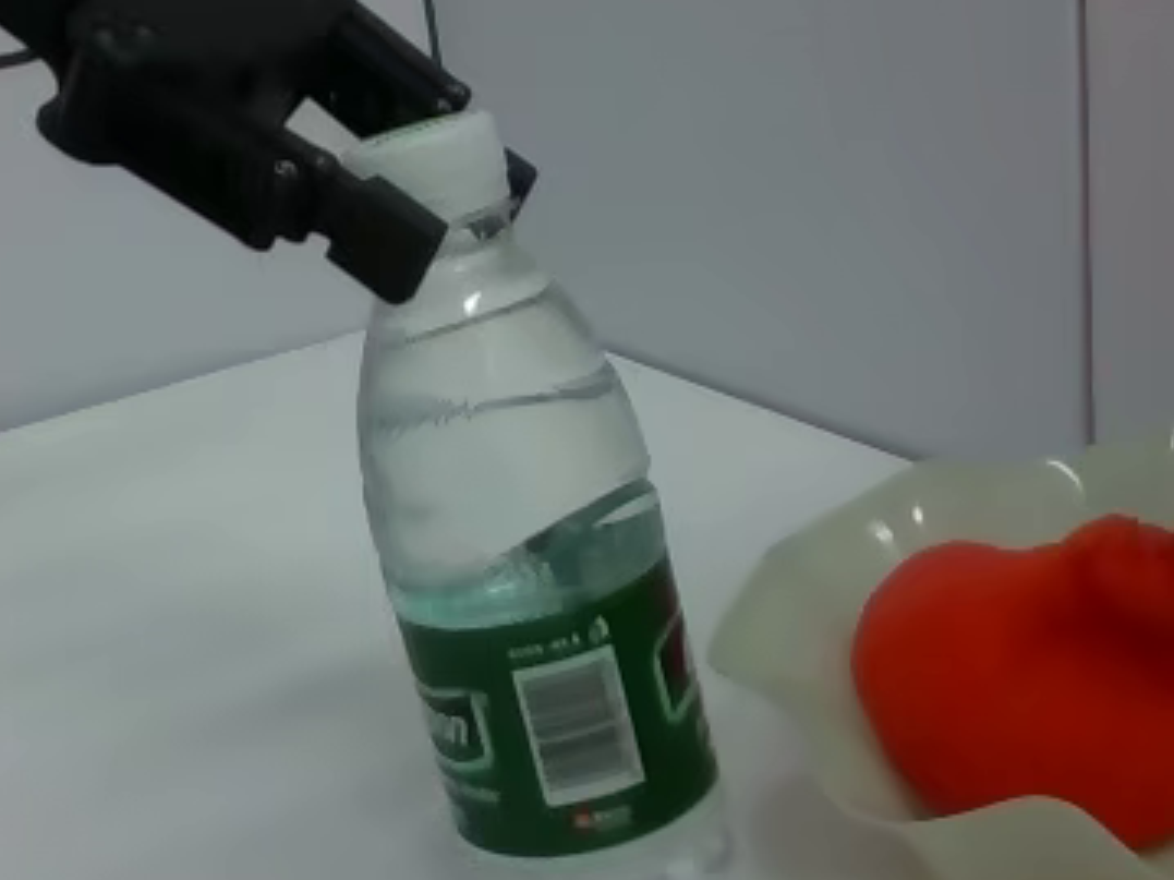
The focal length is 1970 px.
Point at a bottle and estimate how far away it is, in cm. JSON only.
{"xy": [515, 508], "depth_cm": 41.3}
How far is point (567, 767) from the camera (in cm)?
42.3
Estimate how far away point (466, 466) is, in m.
0.41
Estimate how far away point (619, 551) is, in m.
0.42
